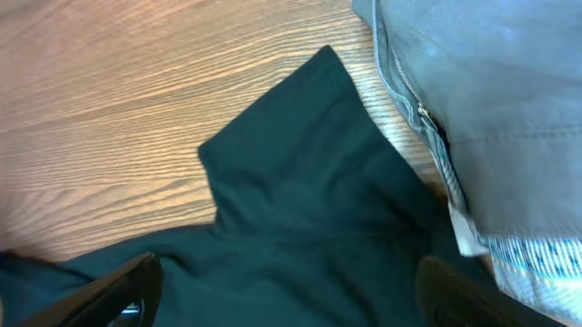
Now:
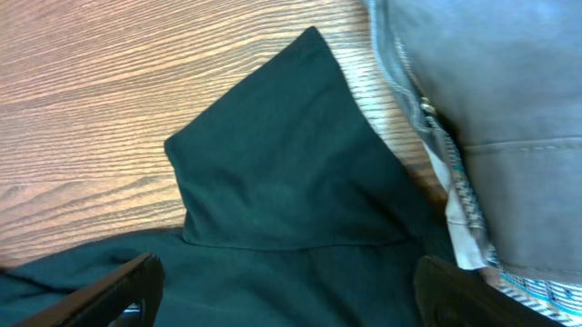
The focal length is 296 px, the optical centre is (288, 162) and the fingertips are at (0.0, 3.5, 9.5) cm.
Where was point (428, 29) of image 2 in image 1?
[418, 49]
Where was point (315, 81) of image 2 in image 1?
[330, 92]
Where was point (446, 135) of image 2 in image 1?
[435, 132]
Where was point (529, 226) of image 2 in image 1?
[495, 198]
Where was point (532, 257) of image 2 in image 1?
[498, 221]
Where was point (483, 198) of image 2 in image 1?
[461, 179]
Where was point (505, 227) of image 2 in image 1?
[477, 200]
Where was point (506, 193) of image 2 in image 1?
[478, 174]
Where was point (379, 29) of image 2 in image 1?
[381, 48]
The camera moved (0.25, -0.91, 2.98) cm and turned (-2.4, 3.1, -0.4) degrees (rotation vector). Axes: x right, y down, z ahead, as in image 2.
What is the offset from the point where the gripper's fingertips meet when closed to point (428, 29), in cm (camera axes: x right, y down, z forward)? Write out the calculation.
Same point in image 1: (418, 49)
Lens distortion: small
Without the rotation = (418, 49) rotated by (2.4, -3.1, 0.4) degrees = (402, 38)
Parallax in x = 402 - 428 = -26 px
Pixels from centre = 402 - 288 = 114 px
Depth = (focal length * move right - pixels from centre * move ahead) / parallax = (296 * 0.25 - 114 * 2.98) / (-26) = (74 - 339.72) / (-26) = -265.72 / (-26) = 10.2 cm
Right of the camera = (x - centre x) * depth / focal length = (428 - 288) * 10.2 / 296 = 4.8 cm
Down from the camera = (y - centre y) * depth / focal length = (29 - 162) * 10.2 / 296 = -4.6 cm
Offset = (right, down, depth) - fingertips = (4.8, -4.6, 10.2) - (0.0, 3.5, 9.5) = (4.8, -8.1, 0.7) cm
Is that point where the fingertips would close? no
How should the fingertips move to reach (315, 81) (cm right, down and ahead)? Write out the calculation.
Same point in image 1: (330, 92)
Lens distortion: small
Without the rotation = (330, 92) rotated by (2.4, -3.1, 0.4) degrees = (315, 79)
Parallax in y = 79 - 81 = -2 px, too small to triangulate
Depth: about 22.0 cm
Right of the camera = (x - centre x) * depth / focal length = (315 - 288) * 22.0 / 296 = 2.0 cm
Down from the camera = (y - centre y) * depth / focal length = (81 - 162) * 22.0 / 296 = -6.0 cm
Offset = (right, down, depth) - fingertips = (2.0, -6.0, 22.0) - (0.0, 3.5, 9.5) = (2.0, -9.5, 12.5) cm
Is that point where the fingertips would close? no
